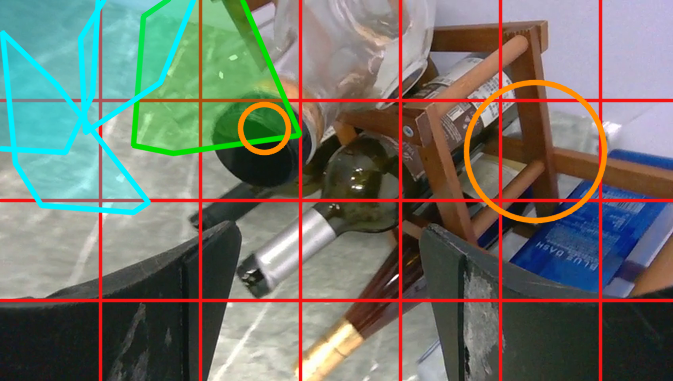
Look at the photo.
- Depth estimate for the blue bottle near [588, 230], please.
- about 26 centimetres
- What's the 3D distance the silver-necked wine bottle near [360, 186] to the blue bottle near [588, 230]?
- about 18 centimetres
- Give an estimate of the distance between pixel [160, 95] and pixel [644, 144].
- about 66 centimetres
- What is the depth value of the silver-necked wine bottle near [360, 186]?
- about 24 centimetres
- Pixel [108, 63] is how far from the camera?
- about 45 centimetres
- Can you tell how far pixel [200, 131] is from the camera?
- about 43 centimetres
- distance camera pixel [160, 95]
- about 44 centimetres
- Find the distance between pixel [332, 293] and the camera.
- about 38 centimetres
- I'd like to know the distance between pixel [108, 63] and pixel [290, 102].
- about 47 centimetres
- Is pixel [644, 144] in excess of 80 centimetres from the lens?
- nope
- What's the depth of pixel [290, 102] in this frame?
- about 11 centimetres
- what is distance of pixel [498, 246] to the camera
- about 33 centimetres
